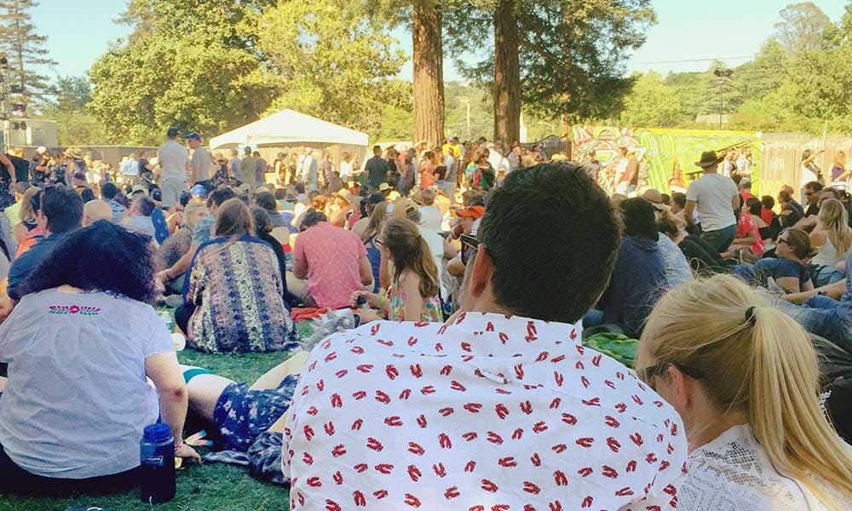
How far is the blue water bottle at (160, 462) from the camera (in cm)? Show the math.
Endpoints: (157, 422), (157, 503)
True size: about 33.6 cm
Size in the image = 503 - 422 = 81 px
Focal length: about 820 px
Distance = focal length * true size / size in the image = 820 * 33.6 / 81 = 340.1 cm
